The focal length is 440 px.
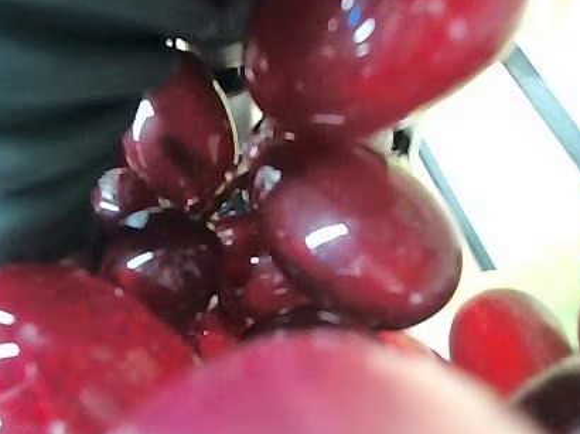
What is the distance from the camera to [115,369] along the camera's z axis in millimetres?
57

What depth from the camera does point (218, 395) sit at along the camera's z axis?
59 mm

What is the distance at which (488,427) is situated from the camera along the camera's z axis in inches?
2.29

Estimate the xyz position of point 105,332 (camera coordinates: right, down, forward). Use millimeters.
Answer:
(-26, 16, 59)

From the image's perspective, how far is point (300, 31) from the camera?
6.7 cm

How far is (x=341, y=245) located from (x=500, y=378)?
0.144 feet

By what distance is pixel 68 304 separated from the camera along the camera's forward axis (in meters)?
0.059

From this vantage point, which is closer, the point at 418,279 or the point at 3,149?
the point at 3,149

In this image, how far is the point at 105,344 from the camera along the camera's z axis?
0.190 ft

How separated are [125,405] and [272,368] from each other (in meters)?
0.021

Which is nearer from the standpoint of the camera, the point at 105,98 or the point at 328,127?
the point at 105,98

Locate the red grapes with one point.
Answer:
(345, 228)

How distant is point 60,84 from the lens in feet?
0.164

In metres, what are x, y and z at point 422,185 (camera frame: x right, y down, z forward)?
(0.022, -0.005, 0.080)

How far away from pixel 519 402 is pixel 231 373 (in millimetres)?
43

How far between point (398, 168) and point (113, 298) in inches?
2.01

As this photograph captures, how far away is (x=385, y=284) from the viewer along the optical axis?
7.3cm
